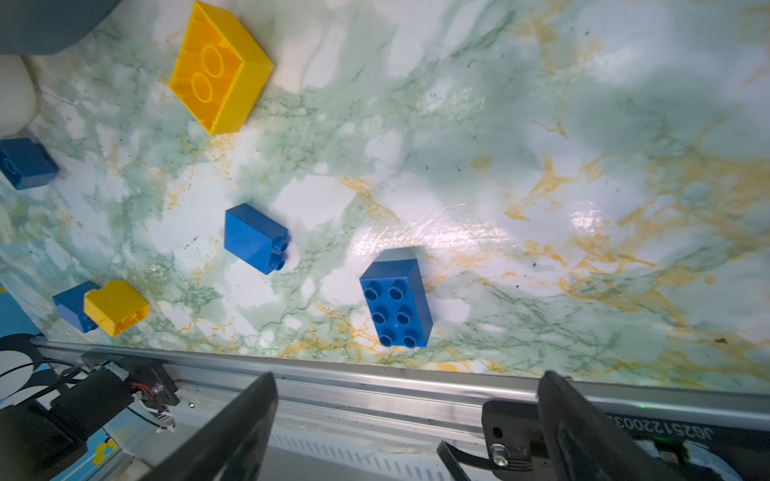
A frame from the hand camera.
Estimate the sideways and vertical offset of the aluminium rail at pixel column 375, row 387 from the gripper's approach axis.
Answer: left 0.023 meters; down 0.125 meters
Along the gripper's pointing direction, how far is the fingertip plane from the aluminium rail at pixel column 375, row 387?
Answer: around 0.089 meters
